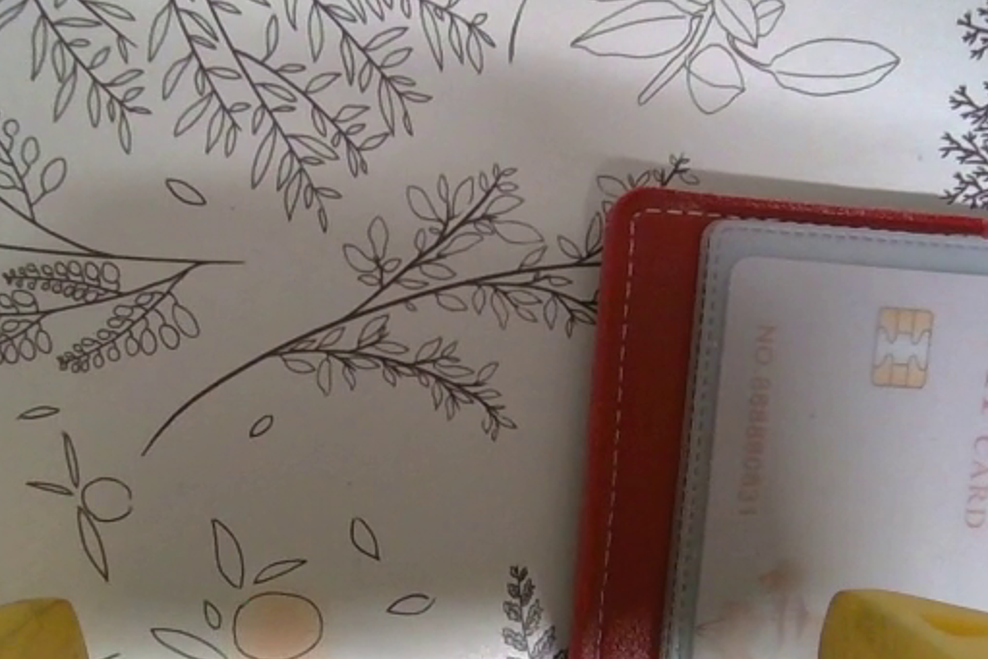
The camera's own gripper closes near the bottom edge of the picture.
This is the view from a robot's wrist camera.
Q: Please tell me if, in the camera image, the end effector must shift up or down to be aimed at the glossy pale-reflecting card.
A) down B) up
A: B
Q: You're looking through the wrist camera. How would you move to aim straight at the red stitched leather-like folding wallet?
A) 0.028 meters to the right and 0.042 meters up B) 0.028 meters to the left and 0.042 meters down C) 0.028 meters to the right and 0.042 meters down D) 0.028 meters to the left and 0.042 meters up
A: A
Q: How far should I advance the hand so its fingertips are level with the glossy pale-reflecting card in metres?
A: 0.022 meters
